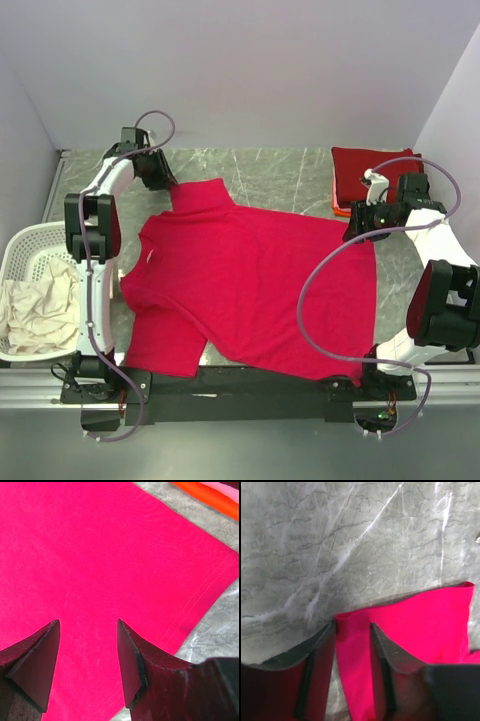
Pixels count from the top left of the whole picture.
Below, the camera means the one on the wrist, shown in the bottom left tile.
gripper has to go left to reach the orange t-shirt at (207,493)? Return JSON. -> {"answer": false}
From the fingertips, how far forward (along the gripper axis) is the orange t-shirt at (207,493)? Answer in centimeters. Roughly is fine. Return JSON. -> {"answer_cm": 10}
